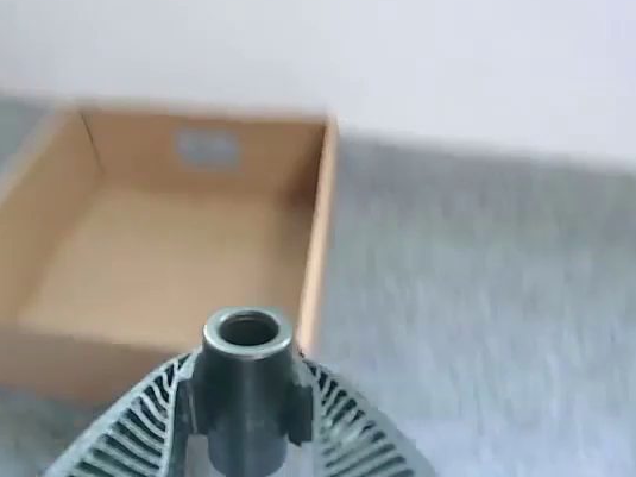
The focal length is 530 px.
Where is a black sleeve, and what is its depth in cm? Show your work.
Location: (243, 387)
Edges: (190, 393), (303, 393)
Size in the image = 303 - 190 = 113 px
Actual size ~ 2.3 cm
Distance = focal length * actual size / size in the image = 530 * 2.3 / 113 = 10.8 cm
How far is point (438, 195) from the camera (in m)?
0.402
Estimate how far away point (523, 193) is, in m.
0.404
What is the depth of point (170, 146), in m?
0.387
